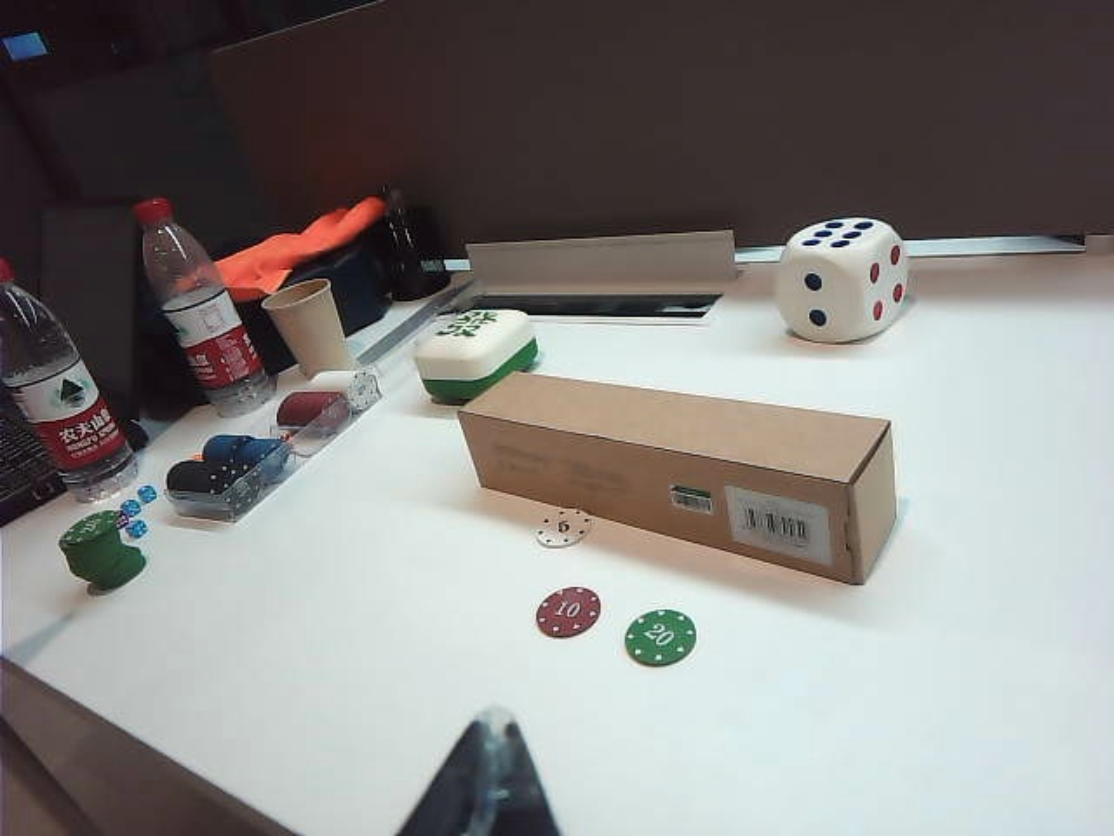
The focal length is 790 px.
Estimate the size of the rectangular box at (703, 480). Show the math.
Actual size ≈ 29.2 cm
Edges: (469, 450), (897, 505)
Size in pixels = sqrt((897 - 469)^2 + (505 - 450)^2) = 432 px
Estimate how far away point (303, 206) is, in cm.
119.2
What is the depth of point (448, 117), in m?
0.960
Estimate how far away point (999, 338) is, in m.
0.605
